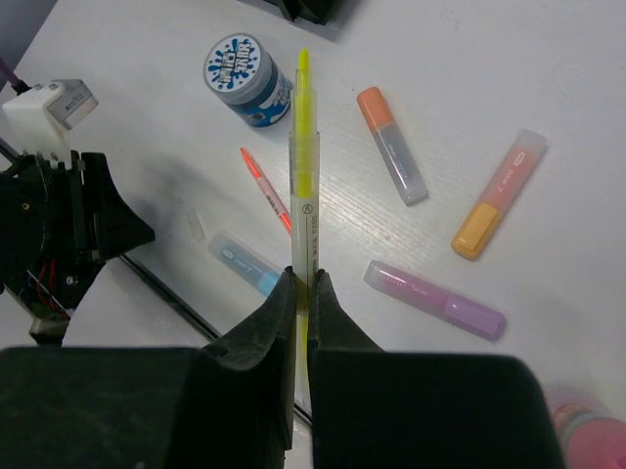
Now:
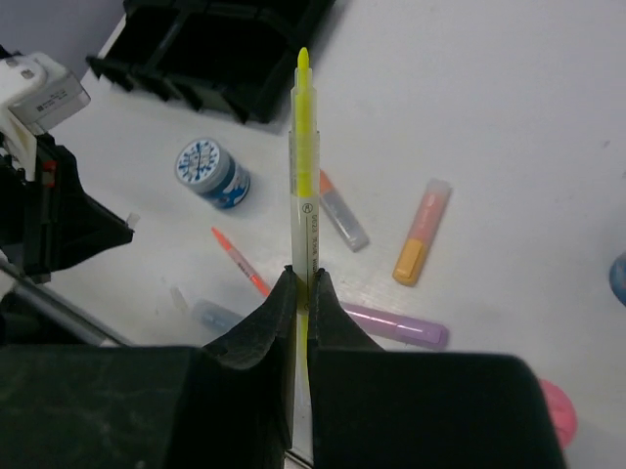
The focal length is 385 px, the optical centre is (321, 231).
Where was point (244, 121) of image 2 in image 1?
[293, 18]
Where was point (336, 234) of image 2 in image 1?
[390, 181]
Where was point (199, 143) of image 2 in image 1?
[236, 39]
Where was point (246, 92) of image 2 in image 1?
out of view
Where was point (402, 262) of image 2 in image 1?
[467, 230]
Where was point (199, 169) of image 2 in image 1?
[233, 74]
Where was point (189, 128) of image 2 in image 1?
[225, 18]
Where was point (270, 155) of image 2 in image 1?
[321, 68]
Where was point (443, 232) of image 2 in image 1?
[525, 200]
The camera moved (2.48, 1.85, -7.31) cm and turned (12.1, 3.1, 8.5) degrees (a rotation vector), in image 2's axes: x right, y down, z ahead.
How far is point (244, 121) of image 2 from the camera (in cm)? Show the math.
Same point in image 1: (293, 18)
Lens distortion: small
With the camera's turn undone = (293, 18) rotated by (-12.1, -3.1, -8.5) degrees = (252, 120)
Parallax in x = 252 - 244 = 8 px, too small to triangulate
Depth by eye ≈ 52.8 cm
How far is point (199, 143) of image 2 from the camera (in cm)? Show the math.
Same point in image 1: (236, 39)
Lens distortion: small
With the camera's turn undone = (236, 39) rotated by (-12.1, -3.1, -8.5) degrees = (201, 145)
Parallax in x = 201 - 199 = 2 px, too small to triangulate
Depth by eye ≈ 45.5 cm
